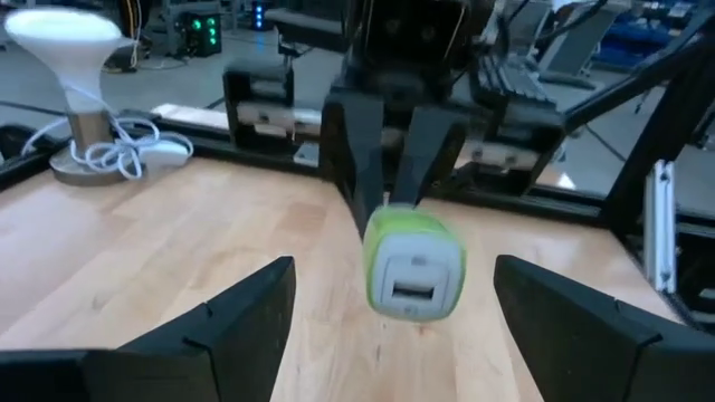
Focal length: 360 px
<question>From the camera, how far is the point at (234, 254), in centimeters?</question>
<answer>~36 cm.</answer>
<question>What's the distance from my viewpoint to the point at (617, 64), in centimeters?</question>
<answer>~444 cm.</answer>
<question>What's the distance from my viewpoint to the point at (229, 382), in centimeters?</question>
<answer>~7 cm.</answer>
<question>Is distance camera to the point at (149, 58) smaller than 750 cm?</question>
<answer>Yes.</answer>
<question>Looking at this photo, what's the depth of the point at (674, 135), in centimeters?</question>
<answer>~41 cm.</answer>
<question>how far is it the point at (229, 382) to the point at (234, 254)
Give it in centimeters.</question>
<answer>~31 cm.</answer>
